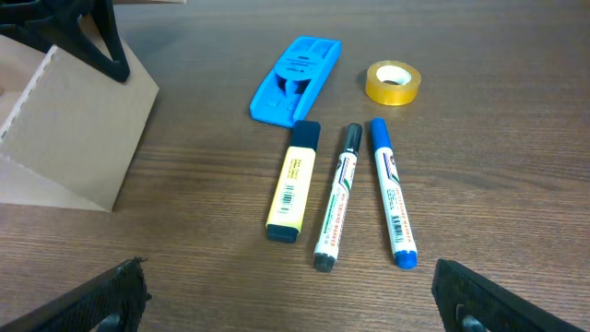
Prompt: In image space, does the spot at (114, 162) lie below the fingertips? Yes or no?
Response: No

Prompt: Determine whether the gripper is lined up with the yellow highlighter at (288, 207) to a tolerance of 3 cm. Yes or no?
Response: No

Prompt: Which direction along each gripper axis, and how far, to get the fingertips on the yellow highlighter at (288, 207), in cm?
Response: Left 0.4 cm, down 4.9 cm, forward 11.6 cm

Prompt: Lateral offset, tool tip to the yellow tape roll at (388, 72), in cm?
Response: Right 10.3 cm

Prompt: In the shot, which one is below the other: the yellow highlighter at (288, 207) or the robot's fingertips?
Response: The robot's fingertips

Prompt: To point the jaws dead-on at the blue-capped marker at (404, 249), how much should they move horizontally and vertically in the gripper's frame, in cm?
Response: Right 7.5 cm, down 6.4 cm

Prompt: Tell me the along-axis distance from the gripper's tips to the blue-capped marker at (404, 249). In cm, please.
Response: 8.7 cm

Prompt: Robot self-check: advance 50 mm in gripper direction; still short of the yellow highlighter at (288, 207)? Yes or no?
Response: Yes

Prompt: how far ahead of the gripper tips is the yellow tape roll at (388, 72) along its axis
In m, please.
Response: 0.267 m

